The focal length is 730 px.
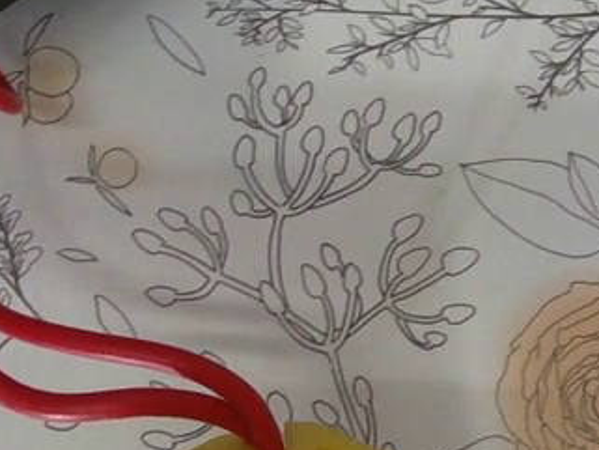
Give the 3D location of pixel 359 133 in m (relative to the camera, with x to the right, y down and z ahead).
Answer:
(0.010, -0.015, 0.120)

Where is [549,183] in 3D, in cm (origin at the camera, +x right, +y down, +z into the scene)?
(4.0, -0.7, 12.0)

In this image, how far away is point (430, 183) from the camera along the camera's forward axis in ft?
0.394

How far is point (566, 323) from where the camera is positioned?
4.68 inches

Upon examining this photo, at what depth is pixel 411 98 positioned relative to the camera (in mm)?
121

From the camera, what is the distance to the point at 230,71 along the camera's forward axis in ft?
0.397

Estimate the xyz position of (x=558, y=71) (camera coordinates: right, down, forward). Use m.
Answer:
(0.043, -0.025, 0.121)

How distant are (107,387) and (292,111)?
5.4 centimetres

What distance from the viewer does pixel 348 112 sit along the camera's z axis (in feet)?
0.396

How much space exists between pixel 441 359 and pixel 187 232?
4.6 cm

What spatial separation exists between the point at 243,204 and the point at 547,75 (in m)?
0.054

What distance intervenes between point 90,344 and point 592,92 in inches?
3.47

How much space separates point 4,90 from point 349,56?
0.057 m

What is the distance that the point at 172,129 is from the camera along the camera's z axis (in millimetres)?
120

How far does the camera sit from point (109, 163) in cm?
12.0

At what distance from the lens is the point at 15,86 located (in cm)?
12.1

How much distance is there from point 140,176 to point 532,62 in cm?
6.8

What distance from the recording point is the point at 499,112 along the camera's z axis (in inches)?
4.75
